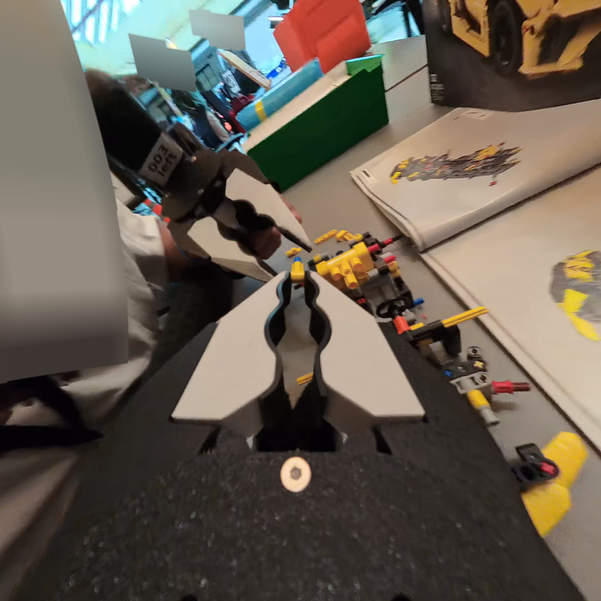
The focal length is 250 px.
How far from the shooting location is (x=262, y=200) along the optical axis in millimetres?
191

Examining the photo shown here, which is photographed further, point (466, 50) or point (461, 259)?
point (466, 50)

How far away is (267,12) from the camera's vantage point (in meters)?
4.429

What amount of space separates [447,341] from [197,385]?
149 millimetres

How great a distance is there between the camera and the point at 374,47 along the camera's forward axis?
1095 mm

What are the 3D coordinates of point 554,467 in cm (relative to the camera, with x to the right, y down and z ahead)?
(10.6, 6.9, 10.5)

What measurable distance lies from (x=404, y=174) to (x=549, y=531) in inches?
14.08

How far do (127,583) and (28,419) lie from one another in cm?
33.0

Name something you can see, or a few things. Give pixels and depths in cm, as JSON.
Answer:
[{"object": "blue pin", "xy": [298, 259], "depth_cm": 16.3}, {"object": "green box", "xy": [325, 136], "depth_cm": 48.4}, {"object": "small yellow axle", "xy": [305, 378], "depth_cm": 16.8}, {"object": "yellow panel", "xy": [568, 452], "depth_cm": 11.4}, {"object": "open instruction booklet", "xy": [455, 195], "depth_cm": 24.8}]

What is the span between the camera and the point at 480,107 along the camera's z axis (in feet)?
1.137

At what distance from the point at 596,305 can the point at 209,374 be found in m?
0.215

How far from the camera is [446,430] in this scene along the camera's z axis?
2.39 inches

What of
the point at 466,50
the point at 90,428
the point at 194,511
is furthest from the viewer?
the point at 466,50

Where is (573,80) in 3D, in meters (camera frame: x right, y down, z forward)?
(0.255, -0.205, 0.235)

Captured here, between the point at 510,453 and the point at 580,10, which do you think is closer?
the point at 510,453

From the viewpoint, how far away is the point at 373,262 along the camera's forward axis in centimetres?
18.9

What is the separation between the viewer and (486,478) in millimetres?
52

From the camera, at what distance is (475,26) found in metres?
0.300
